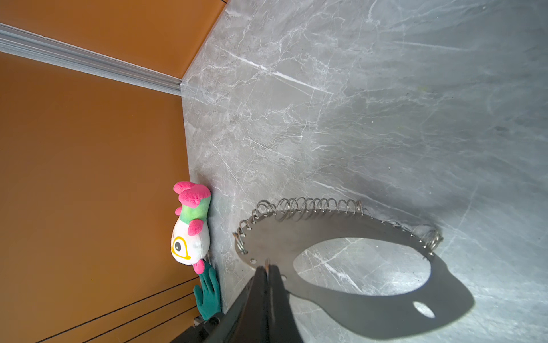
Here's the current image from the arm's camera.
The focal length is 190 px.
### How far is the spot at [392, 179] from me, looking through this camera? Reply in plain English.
The camera is 8.2 in from the spot at [392, 179].

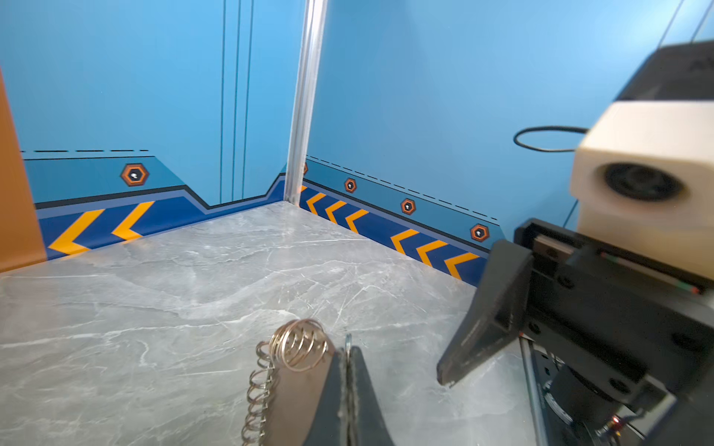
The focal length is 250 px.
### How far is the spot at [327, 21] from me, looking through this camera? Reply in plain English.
The camera is 28.9 in from the spot at [327, 21].

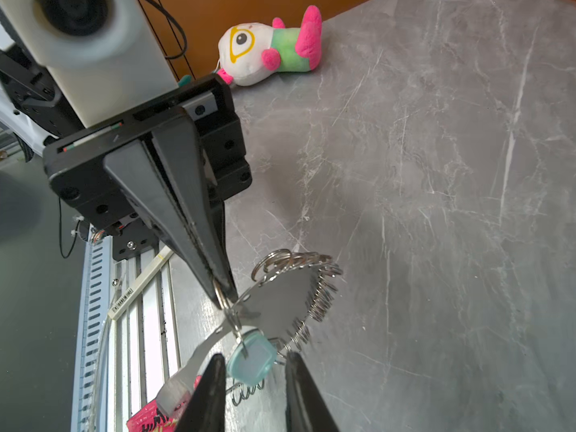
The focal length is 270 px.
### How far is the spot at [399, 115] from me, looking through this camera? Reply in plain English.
The camera is 16.6 in from the spot at [399, 115].

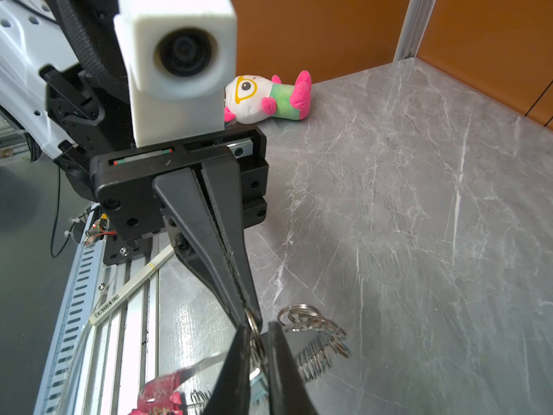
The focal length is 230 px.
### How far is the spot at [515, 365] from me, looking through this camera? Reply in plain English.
The camera is 9.9 in from the spot at [515, 365].

